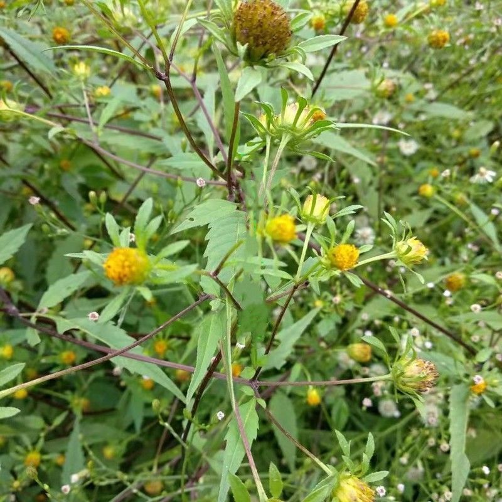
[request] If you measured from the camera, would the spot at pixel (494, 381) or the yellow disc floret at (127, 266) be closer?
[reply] the yellow disc floret at (127, 266)
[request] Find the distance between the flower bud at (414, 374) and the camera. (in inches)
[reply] about 9in
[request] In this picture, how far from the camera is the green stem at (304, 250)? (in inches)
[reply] about 8in
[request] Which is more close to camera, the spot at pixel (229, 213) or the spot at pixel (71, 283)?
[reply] the spot at pixel (229, 213)
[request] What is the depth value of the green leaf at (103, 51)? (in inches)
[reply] about 8in
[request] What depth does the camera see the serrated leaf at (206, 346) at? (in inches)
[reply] about 8in
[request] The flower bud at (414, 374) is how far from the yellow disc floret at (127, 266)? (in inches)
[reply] about 4in
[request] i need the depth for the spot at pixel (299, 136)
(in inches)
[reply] about 9in
